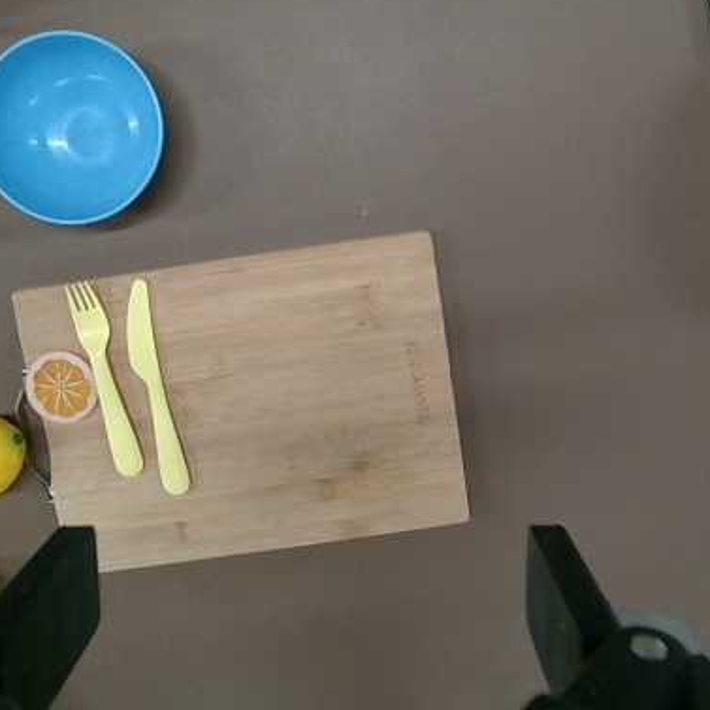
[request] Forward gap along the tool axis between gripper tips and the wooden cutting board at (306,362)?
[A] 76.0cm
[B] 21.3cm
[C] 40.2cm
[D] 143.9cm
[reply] C
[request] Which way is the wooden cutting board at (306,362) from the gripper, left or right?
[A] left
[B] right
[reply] A
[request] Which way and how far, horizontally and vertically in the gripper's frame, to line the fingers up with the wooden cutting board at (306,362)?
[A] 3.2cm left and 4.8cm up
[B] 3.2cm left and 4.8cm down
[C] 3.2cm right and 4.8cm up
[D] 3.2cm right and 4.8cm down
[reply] B
